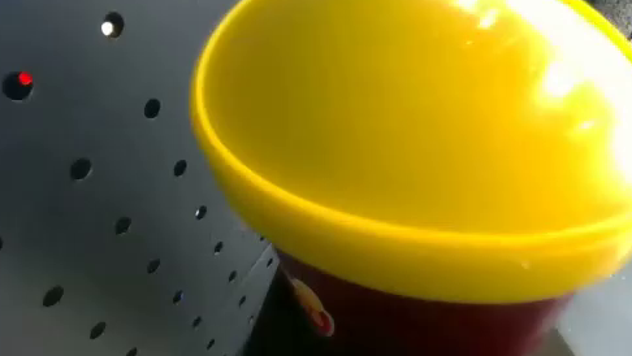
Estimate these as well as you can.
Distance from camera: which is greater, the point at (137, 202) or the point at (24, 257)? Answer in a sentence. Of the point at (137, 202) and the point at (24, 257), the one farther from the camera is the point at (137, 202).
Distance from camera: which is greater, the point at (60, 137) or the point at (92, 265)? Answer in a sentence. Of the point at (60, 137) and the point at (92, 265), the one farther from the camera is the point at (92, 265).
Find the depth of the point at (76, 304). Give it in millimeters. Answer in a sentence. The distance between the camera and the point at (76, 304) comes out to 131 millimetres.
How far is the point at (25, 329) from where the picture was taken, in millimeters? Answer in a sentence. The z-distance from the camera to the point at (25, 329) is 120 millimetres.
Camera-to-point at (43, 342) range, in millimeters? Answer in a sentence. The estimated depth of the point at (43, 342) from the camera is 126 millimetres.
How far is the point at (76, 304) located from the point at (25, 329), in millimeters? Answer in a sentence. Measured in 3D, the distance from the point at (76, 304) to the point at (25, 329) is 13 millimetres.
